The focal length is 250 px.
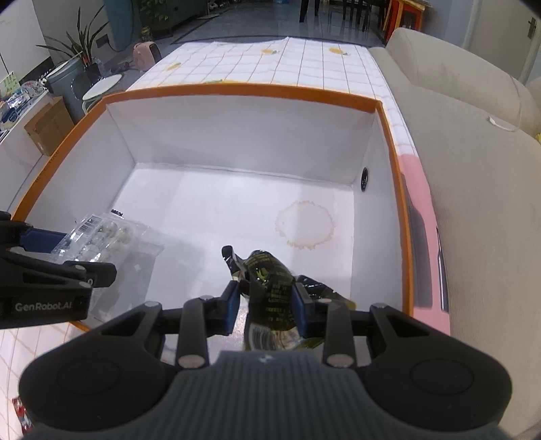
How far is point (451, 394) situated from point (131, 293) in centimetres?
25.6

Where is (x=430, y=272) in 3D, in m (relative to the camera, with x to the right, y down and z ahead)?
(0.166, 0.044, 0.218)

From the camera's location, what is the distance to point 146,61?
1.377 metres

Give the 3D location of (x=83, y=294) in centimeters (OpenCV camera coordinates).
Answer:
(-10.3, 3.7, 11.2)

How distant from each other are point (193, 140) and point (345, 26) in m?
3.055

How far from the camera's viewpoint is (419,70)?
0.469m

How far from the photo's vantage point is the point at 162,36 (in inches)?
78.94

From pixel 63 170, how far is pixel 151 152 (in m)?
0.121

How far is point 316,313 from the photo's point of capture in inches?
3.72

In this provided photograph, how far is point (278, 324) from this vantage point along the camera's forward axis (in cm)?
13.2

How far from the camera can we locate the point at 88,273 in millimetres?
137

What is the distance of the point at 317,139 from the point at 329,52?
47.0cm

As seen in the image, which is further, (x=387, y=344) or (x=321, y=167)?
(x=321, y=167)

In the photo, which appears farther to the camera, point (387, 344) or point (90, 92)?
point (90, 92)

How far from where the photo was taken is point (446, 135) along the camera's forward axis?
0.348 meters

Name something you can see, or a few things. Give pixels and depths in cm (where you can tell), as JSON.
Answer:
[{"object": "dark packet", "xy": [271, 281], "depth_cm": 13.5}, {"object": "brown ring stain", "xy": [306, 225]}]

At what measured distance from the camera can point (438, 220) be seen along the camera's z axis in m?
0.265

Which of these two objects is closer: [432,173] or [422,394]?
[422,394]
